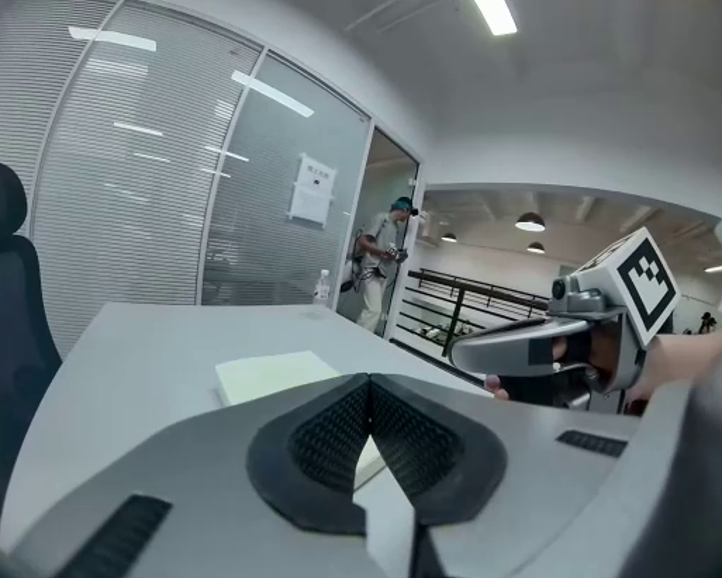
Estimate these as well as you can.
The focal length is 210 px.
Answer this for the image: point (372, 194) closer to the camera than point (493, 269)? True or false?
=> True.
closest to cam between point (377, 113) and point (429, 186)?
=> Point (377, 113).
Depth to point (270, 255), please.
=> 4.6 feet.
Report the depth value at point (189, 280).
=> 3.5 feet.
Depth of point (258, 100) from the viewer?
=> 3.3 feet.
How far is point (258, 100) located from point (189, 280)?
=> 4.0 feet.
Checking: how far is point (270, 255) from point (493, 269)?
=> 12.9 feet.
